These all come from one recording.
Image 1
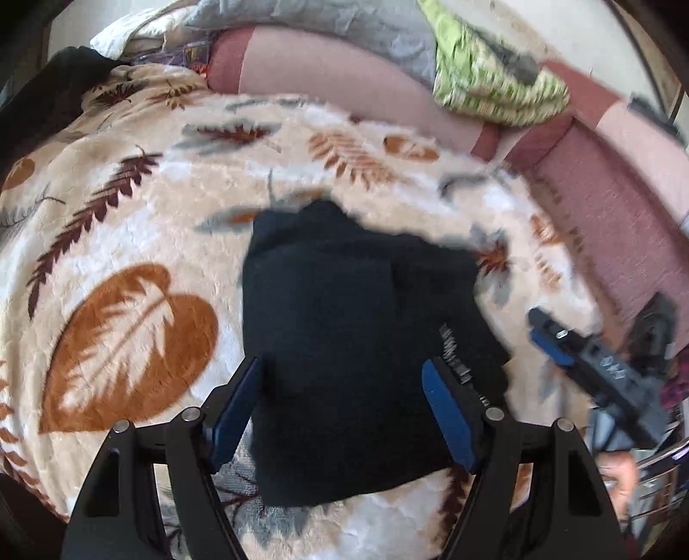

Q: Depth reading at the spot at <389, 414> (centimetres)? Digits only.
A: 12.0
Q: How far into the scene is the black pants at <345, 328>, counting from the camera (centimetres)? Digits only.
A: 13.5
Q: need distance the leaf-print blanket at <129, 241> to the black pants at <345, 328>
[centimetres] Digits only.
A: 19.0
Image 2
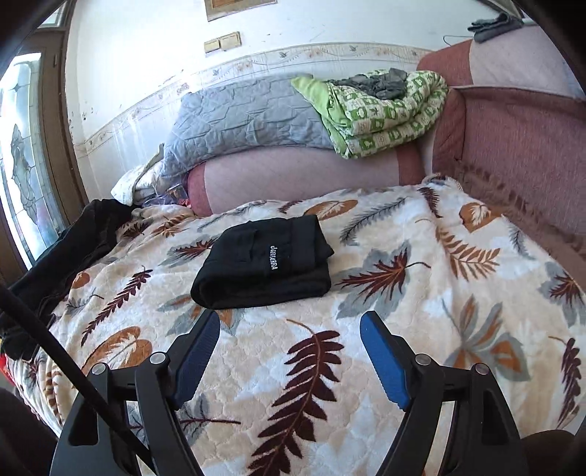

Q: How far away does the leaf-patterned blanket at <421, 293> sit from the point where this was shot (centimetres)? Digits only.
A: 23.7
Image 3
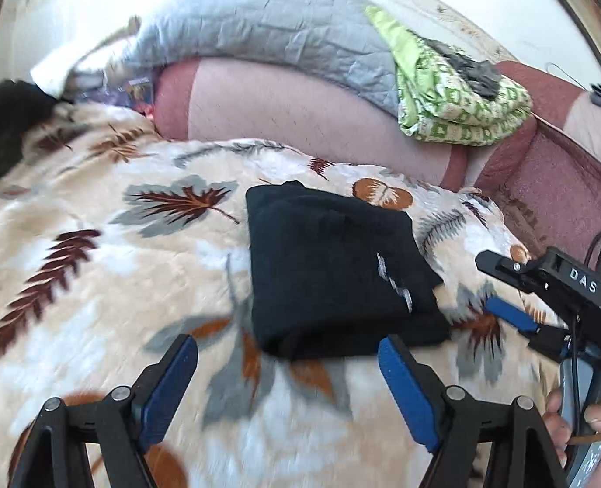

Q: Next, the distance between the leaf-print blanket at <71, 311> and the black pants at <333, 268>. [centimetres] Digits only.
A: 22.0
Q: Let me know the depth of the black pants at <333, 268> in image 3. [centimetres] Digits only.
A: 20.7
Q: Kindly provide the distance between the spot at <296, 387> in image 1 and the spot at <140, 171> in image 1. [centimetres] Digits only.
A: 28.3
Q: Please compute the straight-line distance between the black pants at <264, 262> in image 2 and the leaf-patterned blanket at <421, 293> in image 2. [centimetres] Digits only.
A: 21.0
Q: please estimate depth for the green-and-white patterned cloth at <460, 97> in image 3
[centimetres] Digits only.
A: 41.2
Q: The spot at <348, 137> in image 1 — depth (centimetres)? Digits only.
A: 37.8
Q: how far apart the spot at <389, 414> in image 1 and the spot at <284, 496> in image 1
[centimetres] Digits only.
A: 6.9
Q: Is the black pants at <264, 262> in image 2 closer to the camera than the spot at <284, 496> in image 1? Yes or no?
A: No
